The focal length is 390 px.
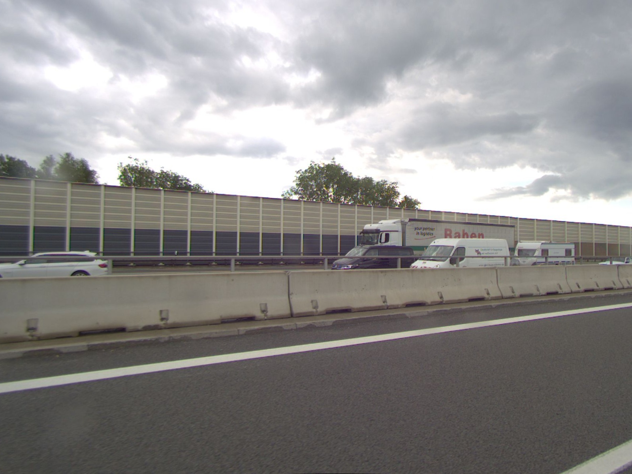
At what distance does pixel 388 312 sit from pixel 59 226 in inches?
1107

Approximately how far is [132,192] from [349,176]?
28.5m

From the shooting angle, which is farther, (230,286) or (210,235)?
(210,235)

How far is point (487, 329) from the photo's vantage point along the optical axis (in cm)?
663

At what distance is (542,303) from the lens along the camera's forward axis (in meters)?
9.34

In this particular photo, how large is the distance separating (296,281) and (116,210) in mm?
26647

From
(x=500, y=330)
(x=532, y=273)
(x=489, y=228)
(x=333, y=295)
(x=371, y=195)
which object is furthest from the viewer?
(x=371, y=195)

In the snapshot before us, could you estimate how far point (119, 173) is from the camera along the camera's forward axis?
74.5m

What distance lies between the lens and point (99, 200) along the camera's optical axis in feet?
95.9

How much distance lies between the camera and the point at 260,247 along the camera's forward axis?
34.7 m

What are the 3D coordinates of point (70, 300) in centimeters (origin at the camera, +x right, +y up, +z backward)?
(-355, -88, -587)

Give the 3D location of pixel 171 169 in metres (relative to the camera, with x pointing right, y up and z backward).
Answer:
(-29.33, 13.26, -81.36)

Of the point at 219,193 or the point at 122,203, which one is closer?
the point at 122,203

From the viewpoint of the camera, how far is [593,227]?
6134 cm

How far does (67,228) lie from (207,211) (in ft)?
31.8

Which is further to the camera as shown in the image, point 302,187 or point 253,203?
point 302,187

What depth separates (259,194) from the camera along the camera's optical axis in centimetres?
3476

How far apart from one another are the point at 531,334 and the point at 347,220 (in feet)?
108

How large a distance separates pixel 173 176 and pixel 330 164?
43.0m

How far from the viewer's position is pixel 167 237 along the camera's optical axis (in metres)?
31.4

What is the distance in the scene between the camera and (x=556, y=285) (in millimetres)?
11288

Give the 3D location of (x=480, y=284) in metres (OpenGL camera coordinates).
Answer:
(4.28, -1.19, -9.83)

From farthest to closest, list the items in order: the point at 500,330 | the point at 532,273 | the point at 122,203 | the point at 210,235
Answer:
the point at 210,235, the point at 122,203, the point at 532,273, the point at 500,330
